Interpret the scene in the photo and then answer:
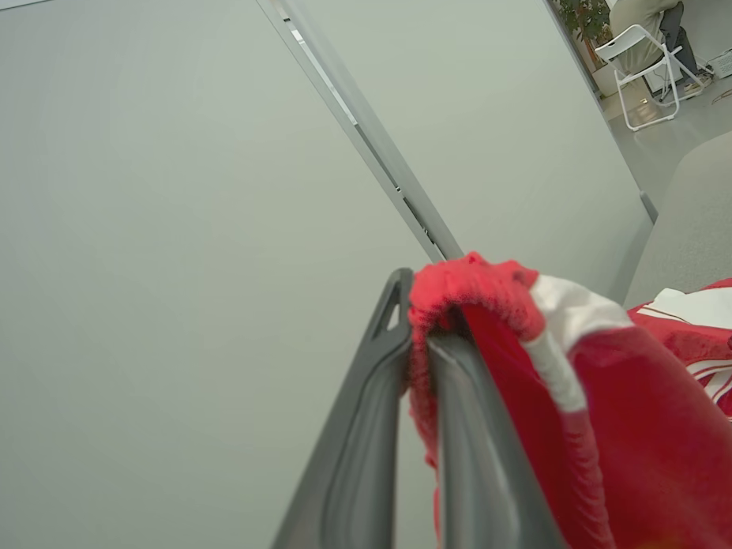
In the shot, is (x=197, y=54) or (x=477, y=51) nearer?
(x=197, y=54)

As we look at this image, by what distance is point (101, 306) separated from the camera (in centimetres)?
46.9

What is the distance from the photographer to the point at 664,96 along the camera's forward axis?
2789mm

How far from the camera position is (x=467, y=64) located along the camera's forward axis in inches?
36.68

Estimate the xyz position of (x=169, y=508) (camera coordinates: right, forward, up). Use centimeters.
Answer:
(-23.1, 47.6, -27.6)

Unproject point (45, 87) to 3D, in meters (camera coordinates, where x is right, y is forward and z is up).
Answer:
(-0.395, 0.485, 0.231)

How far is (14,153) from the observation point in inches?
18.04

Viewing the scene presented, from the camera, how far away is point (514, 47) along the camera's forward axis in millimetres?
1062

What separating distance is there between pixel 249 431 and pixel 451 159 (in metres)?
0.654

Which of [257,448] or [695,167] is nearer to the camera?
[257,448]

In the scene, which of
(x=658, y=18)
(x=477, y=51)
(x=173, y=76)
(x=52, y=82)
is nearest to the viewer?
(x=52, y=82)

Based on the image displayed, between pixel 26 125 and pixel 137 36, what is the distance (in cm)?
19.3

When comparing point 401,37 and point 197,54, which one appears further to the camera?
point 401,37

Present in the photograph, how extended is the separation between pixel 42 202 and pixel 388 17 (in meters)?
0.742

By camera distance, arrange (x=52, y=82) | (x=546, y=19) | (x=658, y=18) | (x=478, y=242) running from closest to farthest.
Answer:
(x=52, y=82) < (x=478, y=242) < (x=546, y=19) < (x=658, y=18)

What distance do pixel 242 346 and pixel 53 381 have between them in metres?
0.202

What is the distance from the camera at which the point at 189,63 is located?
1.905 feet

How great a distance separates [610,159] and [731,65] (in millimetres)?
2431

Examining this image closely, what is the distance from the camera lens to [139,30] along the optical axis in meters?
0.550

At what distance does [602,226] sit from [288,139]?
3.226 ft

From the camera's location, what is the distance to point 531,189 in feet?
3.165

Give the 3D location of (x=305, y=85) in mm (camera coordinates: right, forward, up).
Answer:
(-106, 681, 337)

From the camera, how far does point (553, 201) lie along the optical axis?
1007mm
